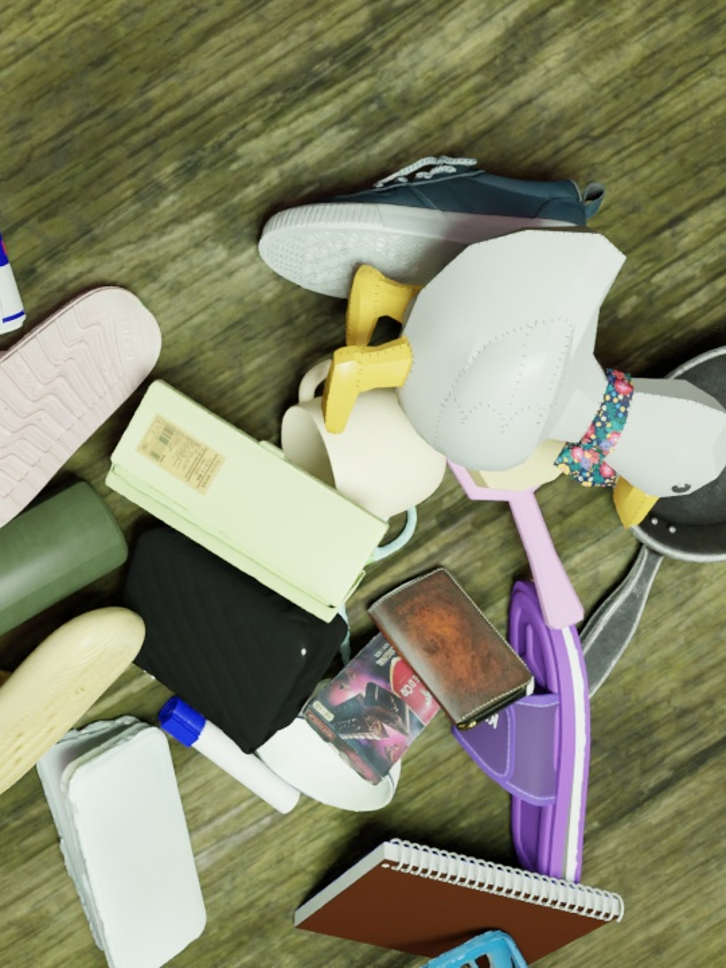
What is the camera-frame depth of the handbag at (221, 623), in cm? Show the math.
Opposite edges: (128, 557), (336, 668)
Real span across the view ≈ 17.1 cm
Span in the image = √((336 - 128)² + (668 - 557)²) = 236 px
Focal length ≈ 1230 px
Distance = focal length × real span / span in the image = 1230 × 17.1 / 236 = 89.1 cm
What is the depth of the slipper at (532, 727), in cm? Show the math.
Opposite edges: (532, 583), (518, 861)
Real span across the view ≈ 22.1 cm
Span in the image = √((532 - 518)² + (861 - 583)²) = 278 px
Distance = focal length × real span / span in the image = 1230 × 22.1 / 278 = 97.8 cm
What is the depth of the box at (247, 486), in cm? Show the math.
Opposite edges: (124, 430), (361, 576)
Real span across the view ≈ 19.3 cm
Span in the image = √((361 - 124)² + (576 - 430)²) = 278 px
Distance = focal length × real span / span in the image = 1230 × 19.3 / 278 = 85.4 cm
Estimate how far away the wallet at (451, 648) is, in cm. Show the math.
Opposite edges: (401, 584), (502, 710)
Real span across the view ≈ 12.1 cm
Span in the image = √((502 - 401)² + (710 - 584)²) = 161 px
Distance = focal length × real span / span in the image = 1230 × 12.1 / 161 = 92.4 cm
